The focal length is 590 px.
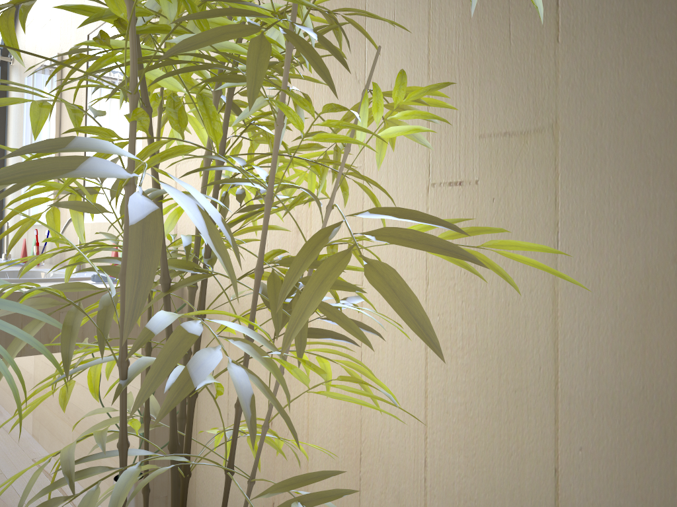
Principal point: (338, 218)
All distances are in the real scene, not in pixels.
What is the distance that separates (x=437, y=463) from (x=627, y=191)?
23.6 inches

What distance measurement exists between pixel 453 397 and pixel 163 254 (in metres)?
0.62

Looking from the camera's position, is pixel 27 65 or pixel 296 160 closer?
pixel 296 160

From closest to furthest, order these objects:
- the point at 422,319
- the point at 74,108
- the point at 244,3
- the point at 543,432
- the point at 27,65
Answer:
1. the point at 422,319
2. the point at 244,3
3. the point at 74,108
4. the point at 543,432
5. the point at 27,65

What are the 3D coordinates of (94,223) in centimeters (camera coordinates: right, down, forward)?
(-105, 2, 253)

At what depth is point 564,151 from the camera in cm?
92

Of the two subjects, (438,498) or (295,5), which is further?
(438,498)

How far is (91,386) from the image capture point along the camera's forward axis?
0.83m

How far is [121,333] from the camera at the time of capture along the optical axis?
0.60 meters

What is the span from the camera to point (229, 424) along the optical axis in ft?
5.41

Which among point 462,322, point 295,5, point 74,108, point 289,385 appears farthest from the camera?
point 289,385

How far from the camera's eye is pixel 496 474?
3.26 ft

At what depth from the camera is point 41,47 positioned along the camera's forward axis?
3.28 m

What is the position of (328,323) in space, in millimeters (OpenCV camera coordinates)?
(-22, 241, 1335)

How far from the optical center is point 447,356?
108 centimetres

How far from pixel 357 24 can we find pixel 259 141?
22cm

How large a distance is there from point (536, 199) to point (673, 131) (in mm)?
222

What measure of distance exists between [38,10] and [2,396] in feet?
7.11

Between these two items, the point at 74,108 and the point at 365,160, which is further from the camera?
the point at 365,160

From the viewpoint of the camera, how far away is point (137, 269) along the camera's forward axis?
1.12 ft

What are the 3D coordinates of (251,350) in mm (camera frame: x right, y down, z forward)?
(-82, 125, 553)

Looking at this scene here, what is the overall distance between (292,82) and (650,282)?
3.15ft

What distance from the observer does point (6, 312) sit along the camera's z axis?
66cm
